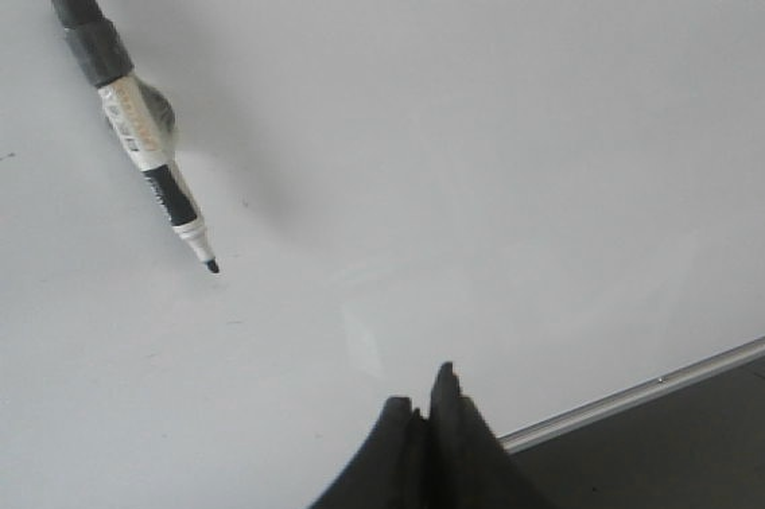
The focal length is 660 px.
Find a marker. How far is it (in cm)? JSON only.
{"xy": [142, 135], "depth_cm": 28.8}
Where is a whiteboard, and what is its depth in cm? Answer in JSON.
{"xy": [539, 202], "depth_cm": 38.9}
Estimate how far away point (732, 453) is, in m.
1.16
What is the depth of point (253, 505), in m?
0.43
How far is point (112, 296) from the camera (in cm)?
34.2
